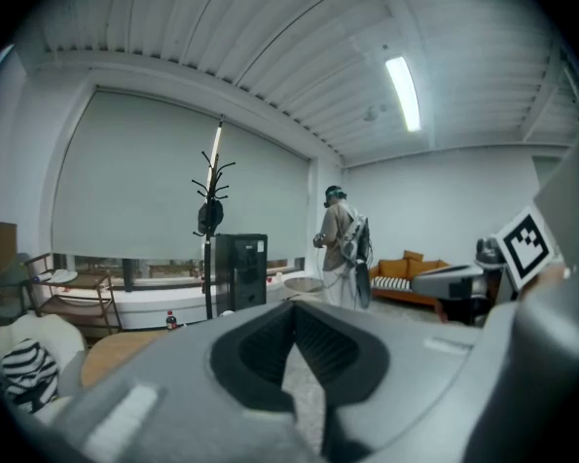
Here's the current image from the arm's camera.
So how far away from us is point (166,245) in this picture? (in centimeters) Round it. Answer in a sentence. From the lens, point (166,245) is about 119cm away.
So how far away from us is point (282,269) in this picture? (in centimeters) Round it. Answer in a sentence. From the lens, point (282,269) is about 244cm away.
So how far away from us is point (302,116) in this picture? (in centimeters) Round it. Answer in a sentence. From the lens, point (302,116) is about 181cm away.
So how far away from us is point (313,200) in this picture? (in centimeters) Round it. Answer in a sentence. From the lens, point (313,200) is about 250cm away.
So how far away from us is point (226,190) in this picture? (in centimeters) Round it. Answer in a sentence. From the lens, point (226,190) is about 159cm away.
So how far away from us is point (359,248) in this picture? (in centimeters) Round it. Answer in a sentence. From the lens, point (359,248) is about 131cm away.
